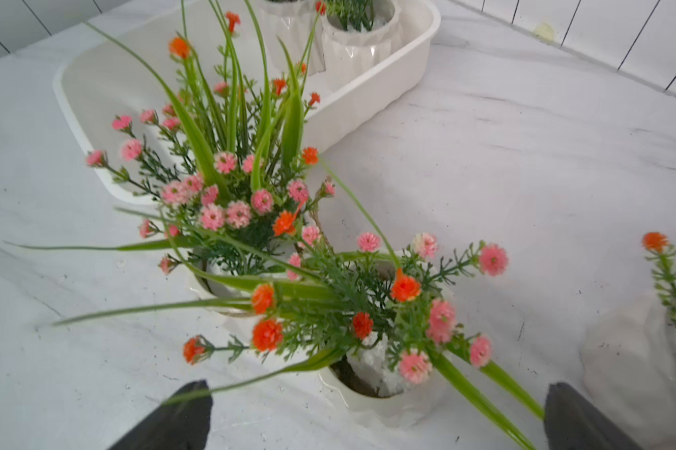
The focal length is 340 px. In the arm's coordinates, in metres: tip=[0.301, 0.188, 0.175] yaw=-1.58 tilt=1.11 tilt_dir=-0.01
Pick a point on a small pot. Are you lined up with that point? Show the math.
Small pot: at (354, 50)
Going straight down, the gripper lands at: (378, 448)
Gap right in the picture ≈ -0.025 m
Gap up in the picture ≈ 0.306 m
Picture right, in the arm's axes = (cos(yaw), sin(yaw)) = (cos(-1.58), sin(-1.58)) = (-0.009, -1.000)
Picture up, in the arm's axes = (-sin(yaw), cos(yaw)) = (1.000, -0.009)
Move = gap right × picture right + gap up × picture up = -0.025 × (-0.009, -1.000) + 0.306 × (1.000, -0.009) = (0.306, 0.022) m
Target = tip + move = (0.301, 0.188) + (0.306, 0.022) = (0.607, 0.210) m
Length of the move = √(0.306² + 0.022²) = 0.307 m
Lined up (within 0.02 m)? 0.307 ≥ 0.02, so no
